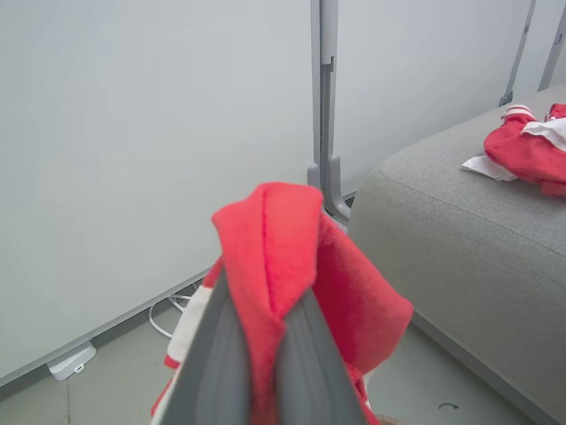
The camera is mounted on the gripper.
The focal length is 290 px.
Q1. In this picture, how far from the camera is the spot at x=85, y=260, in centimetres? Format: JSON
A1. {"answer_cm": 54.8}

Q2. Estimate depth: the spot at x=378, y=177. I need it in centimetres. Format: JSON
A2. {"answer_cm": 56.6}

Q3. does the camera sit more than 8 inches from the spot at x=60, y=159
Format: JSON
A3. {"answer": true}

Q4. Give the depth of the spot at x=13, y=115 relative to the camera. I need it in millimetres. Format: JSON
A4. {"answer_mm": 392}

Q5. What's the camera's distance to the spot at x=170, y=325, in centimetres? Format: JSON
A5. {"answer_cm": 69.4}

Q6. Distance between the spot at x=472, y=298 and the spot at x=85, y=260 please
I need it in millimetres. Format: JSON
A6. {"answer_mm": 677}

